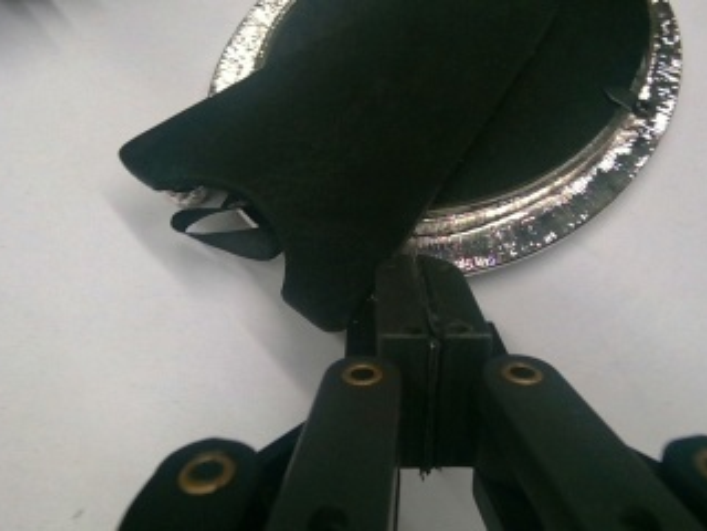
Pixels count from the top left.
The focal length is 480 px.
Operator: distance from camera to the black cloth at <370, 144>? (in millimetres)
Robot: 128 mm
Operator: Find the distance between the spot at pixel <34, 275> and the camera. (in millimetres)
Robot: 118 mm
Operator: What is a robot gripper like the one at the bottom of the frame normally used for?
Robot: It's used for grasping and moving objects.
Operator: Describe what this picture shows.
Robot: A black gripper with its jaws closed is next to a dark piece of fabric-like material lying over a round, silver-rimmed plate or tray on a pale surface.
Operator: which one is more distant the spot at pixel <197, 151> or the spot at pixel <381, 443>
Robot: the spot at pixel <197, 151>
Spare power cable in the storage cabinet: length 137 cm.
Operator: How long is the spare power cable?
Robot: The spare power cable is 137 cm long.
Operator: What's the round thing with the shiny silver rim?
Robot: A round plate or tray
